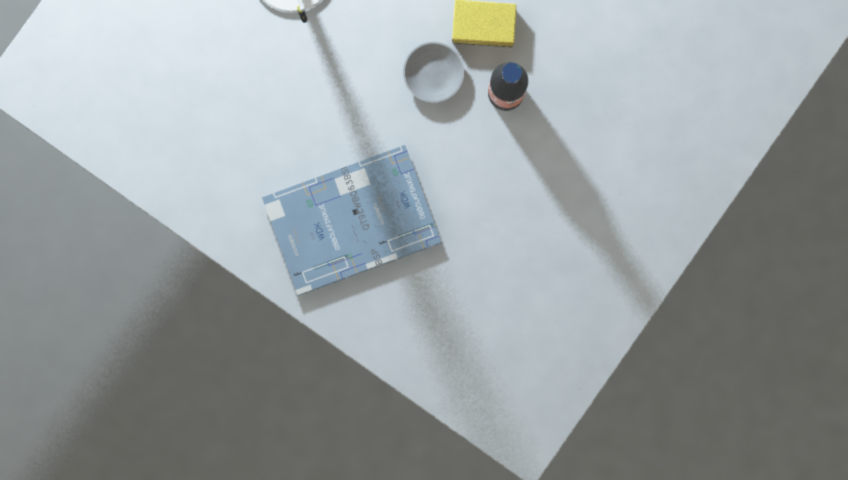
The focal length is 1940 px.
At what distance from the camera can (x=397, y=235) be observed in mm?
3153

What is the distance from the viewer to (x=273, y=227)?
3154 mm

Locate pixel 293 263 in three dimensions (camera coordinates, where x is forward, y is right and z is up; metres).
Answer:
(3.150, -0.212, -0.038)

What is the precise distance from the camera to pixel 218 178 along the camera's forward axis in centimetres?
317.9

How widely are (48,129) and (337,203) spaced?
49.3 cm

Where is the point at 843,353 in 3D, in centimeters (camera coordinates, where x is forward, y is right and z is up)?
(388.0, 84.0, -22.7)

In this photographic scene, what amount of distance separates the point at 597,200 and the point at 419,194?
0.293 m

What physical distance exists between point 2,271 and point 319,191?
101.1cm

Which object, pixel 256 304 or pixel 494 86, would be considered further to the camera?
pixel 256 304

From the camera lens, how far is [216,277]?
3892mm

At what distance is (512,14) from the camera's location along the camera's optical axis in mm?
3153

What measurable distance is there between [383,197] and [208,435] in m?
0.927

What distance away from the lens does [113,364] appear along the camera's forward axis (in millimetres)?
3882

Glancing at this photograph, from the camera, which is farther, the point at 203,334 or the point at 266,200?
the point at 203,334

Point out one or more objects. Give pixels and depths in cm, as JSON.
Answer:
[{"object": "sponge", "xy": [484, 23], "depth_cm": 315.2}, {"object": "bottle", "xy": [507, 86], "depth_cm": 300.4}]

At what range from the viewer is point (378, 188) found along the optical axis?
124.30 inches

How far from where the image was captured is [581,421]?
12.707ft
